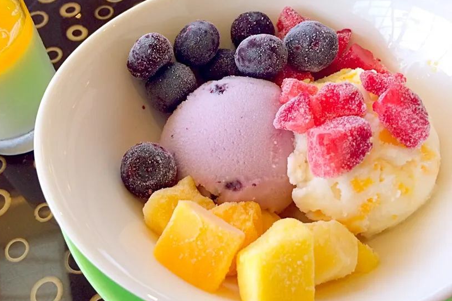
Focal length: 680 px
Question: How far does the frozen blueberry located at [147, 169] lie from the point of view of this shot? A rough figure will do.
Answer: 22 centimeters

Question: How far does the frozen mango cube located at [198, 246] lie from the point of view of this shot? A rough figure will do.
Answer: 20 centimeters

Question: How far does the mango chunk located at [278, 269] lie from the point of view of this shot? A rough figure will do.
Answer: 19 centimeters

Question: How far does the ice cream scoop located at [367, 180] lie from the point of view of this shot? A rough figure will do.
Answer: 22 centimeters

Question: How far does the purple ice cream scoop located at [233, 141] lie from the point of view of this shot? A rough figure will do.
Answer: 24 centimeters

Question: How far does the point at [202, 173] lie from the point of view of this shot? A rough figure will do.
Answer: 24 centimeters

